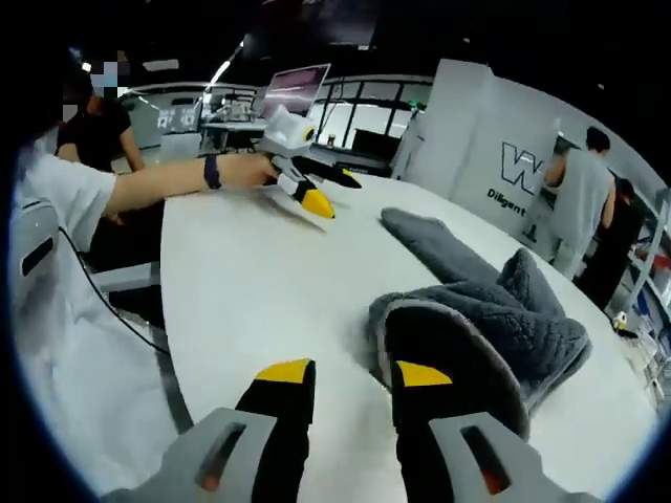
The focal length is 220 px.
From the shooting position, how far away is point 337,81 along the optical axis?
151.20 inches

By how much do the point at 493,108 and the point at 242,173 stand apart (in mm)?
2995

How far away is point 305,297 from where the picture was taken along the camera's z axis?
0.177 meters

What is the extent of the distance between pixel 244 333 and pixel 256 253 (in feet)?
0.332

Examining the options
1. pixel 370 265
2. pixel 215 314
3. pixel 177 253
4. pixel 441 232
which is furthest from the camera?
pixel 441 232

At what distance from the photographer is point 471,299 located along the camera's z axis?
0.167 meters

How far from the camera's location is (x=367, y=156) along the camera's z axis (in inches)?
94.98

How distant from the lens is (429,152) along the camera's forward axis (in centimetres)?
242.0

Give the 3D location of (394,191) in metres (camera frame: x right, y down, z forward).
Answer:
(0.169, -0.254, 0.761)

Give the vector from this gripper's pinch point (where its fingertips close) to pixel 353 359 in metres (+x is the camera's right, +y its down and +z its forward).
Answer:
(-0.007, 0.010, 0.009)

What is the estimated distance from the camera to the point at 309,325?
0.500 ft

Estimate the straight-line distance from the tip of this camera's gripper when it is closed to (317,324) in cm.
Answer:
4.5

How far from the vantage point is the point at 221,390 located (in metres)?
0.090

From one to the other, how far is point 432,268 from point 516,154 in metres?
2.688

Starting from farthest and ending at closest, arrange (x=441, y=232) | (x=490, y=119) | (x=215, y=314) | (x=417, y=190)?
(x=490, y=119) → (x=417, y=190) → (x=441, y=232) → (x=215, y=314)

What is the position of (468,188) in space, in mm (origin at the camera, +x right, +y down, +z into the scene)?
(1478, -906, 2339)

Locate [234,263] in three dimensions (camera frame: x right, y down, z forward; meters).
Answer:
(-0.104, 0.002, 0.185)

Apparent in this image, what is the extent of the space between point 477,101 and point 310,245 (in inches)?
115.24

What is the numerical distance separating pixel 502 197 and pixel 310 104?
97.36 inches

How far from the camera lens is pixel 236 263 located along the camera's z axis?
0.609 feet

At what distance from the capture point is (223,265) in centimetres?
17.8

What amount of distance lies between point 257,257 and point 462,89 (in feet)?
10.094

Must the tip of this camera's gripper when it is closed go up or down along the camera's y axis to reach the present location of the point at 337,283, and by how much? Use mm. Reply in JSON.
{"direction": "up", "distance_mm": 35}

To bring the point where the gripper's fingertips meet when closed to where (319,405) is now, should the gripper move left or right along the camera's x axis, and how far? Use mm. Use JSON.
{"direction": "left", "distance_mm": 27}

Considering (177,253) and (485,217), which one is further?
(485,217)

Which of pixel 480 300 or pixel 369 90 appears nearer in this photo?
pixel 480 300

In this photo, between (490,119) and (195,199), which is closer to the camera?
(195,199)
